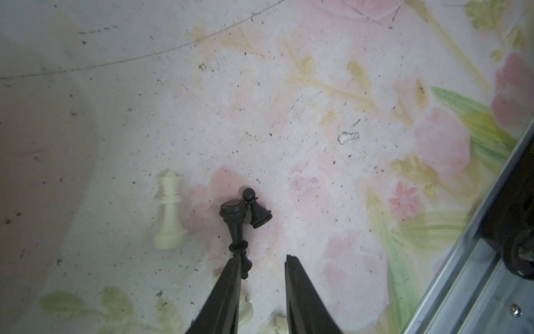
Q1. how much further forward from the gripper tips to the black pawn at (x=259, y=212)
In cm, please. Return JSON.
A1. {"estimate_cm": 3.3}

